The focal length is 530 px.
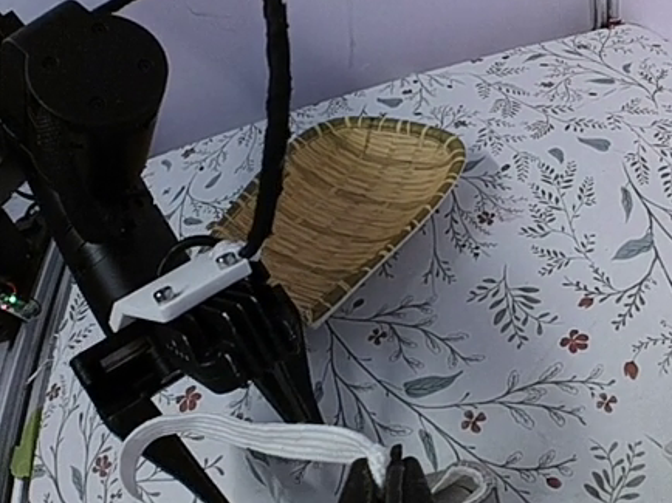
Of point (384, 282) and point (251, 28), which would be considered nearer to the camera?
point (384, 282)

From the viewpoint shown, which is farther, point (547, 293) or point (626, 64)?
point (626, 64)

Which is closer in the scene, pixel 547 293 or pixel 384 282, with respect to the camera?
pixel 547 293

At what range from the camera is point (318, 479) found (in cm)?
27.7

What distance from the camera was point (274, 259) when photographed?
38.4 cm

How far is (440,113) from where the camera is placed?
0.508 metres

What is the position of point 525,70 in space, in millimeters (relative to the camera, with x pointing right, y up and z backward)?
(209, 199, -533)

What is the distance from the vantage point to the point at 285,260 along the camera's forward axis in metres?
0.383

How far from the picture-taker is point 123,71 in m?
0.184

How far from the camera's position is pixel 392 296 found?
0.358 meters

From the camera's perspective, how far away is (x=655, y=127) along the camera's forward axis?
40.7cm

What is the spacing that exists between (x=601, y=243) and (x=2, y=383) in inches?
19.49

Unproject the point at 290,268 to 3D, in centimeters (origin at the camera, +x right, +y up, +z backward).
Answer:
(-3.2, -1.2, -37.2)

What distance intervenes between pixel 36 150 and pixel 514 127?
0.402 meters

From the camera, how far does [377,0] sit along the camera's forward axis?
0.588 m

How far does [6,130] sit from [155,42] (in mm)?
90

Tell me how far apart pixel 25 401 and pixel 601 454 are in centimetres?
42.5

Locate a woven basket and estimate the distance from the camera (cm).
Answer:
(347, 205), 43.1 cm
